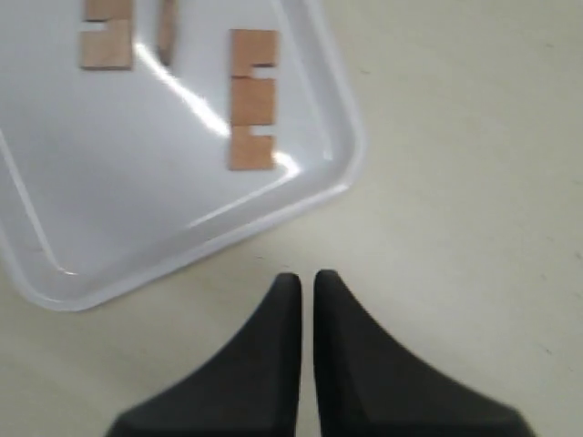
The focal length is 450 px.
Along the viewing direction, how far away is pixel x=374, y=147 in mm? It's 260mm away.
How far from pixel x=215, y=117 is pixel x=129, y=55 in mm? The distance is about 55mm.
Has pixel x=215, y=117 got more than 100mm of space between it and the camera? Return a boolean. True
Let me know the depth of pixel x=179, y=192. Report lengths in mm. Roughly 249mm.
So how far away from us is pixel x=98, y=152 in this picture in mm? Approximately 242mm.
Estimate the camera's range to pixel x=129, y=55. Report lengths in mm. Roughly 241mm from the viewpoint.
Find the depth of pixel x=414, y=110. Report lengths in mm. 263mm from the camera.
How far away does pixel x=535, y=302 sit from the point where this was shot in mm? It's 271mm away.
